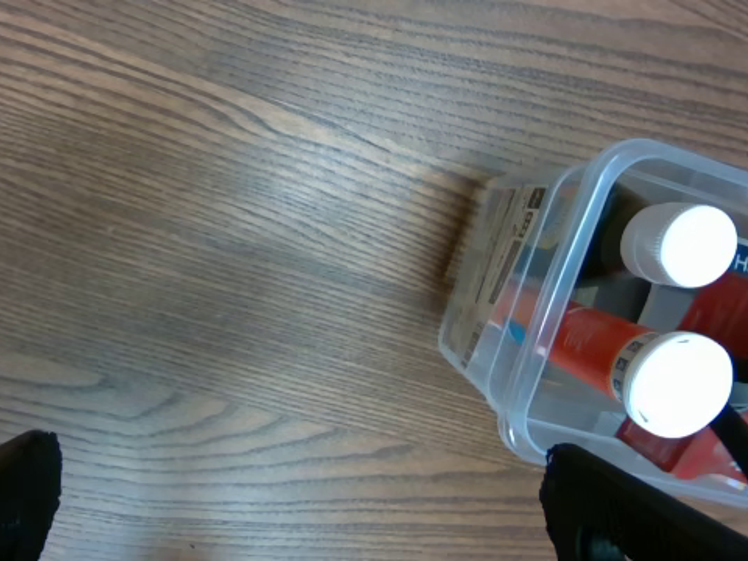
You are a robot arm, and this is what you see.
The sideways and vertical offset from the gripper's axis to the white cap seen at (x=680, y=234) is 13.2 centimetres right and 1.1 centimetres up.
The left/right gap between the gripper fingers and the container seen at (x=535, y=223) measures 10.0 centimetres right.
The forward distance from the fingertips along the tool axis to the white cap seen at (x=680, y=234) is 9.2 centimetres.
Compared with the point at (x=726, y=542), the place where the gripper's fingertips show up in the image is higher.
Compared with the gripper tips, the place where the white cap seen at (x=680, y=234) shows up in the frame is higher.
